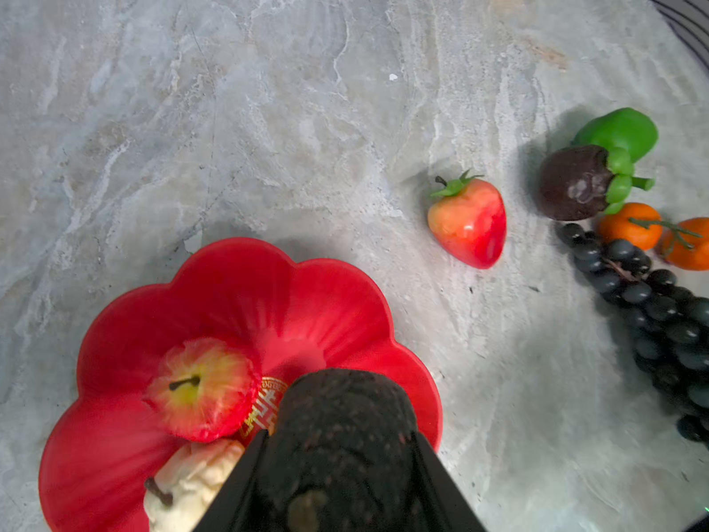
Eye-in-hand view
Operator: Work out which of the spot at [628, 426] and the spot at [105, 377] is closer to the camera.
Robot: the spot at [105, 377]
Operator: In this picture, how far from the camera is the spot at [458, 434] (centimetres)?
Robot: approx. 25.3 cm
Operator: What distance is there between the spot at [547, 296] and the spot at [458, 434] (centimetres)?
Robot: approx. 14.2 cm
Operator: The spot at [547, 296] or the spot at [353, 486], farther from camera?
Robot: the spot at [547, 296]
